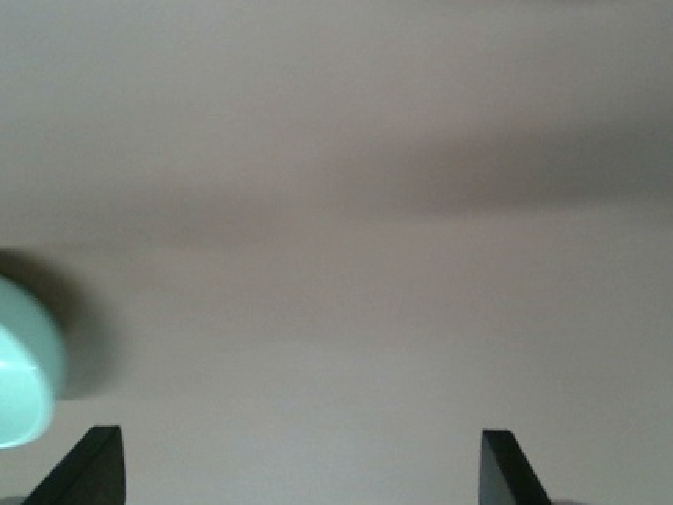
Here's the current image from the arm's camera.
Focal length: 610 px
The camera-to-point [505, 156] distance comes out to 30.3 cm.
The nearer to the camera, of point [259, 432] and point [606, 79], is point [606, 79].
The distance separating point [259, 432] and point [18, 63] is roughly 28.6 cm.
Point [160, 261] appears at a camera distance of 37.5 cm.
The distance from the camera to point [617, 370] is 36.5 cm.
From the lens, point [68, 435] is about 48.2 cm away.
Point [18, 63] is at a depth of 32.0 cm.
